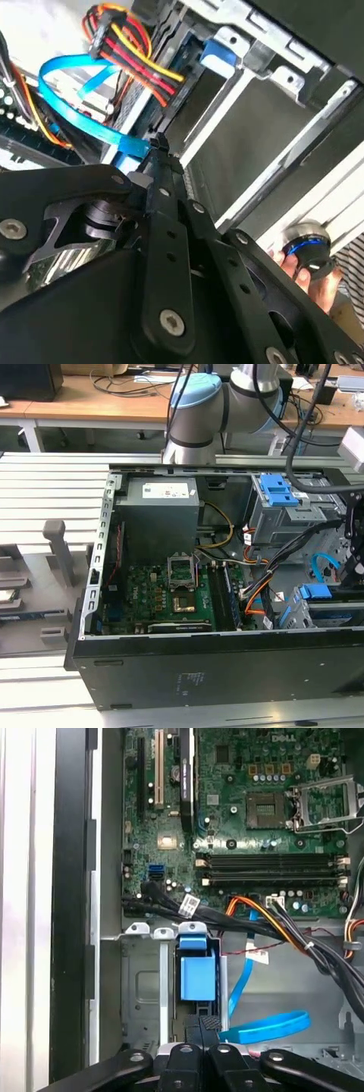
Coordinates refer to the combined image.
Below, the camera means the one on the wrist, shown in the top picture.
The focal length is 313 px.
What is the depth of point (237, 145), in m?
0.26
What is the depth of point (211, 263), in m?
0.09
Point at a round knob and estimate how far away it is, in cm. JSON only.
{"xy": [306, 243], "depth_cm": 40.5}
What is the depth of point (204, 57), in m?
0.14
